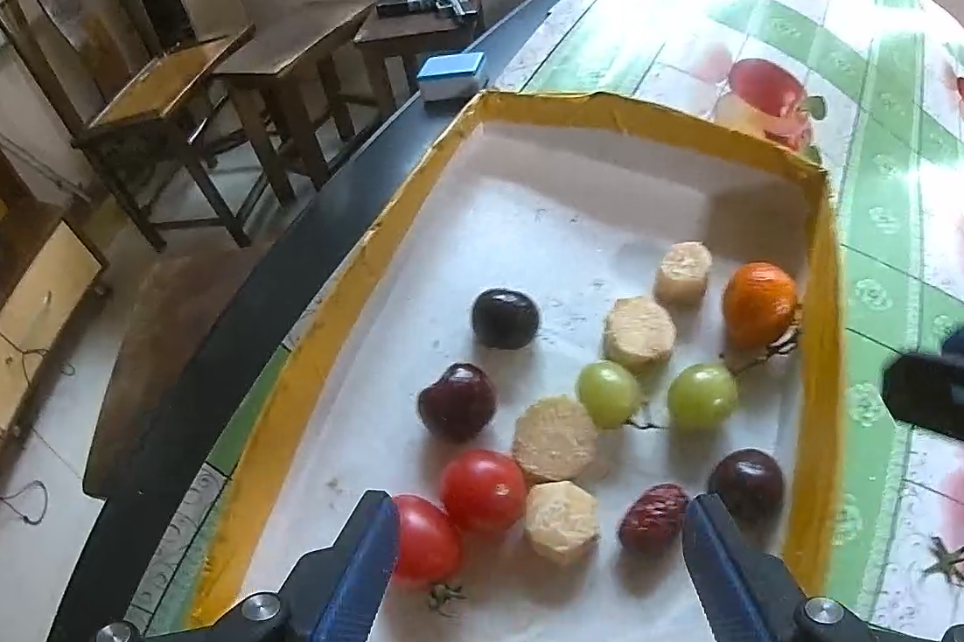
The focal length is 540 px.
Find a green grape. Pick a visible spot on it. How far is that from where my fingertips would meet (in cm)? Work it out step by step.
Where the fingertips would meet: at (538, 515), depth ~ 13.1 cm
Green grape: at (606, 385), depth ~ 20.2 cm
Ahead = object depth - fingertip depth = 20.2 - 13.1 = 7.1 cm
Right of the fingertips ~ 2.5 cm
Down from the fingertips ~ -3.1 cm
Straight-line distance = sqrt(ahead**2 + right**2 + down**2) = sqrt(7.1**2 + 2.5**2 + (-3.1)**2) = 8.1 cm
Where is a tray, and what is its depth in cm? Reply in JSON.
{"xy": [562, 199], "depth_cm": 26.0}
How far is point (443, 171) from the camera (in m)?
0.25
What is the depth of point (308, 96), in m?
1.33
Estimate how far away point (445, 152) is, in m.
0.24
